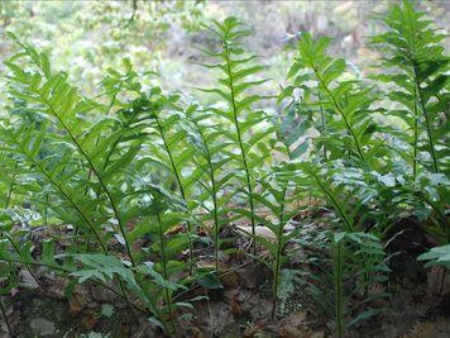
how long is the fern stem at (239, 142) actually, not in the image
A: 43 centimetres
B: 21 centimetres
=> A
What is the true length of the fern at (239, 104), not its size in pixels?
A: 99 centimetres
B: 22 centimetres
C: 47 centimetres
=> C
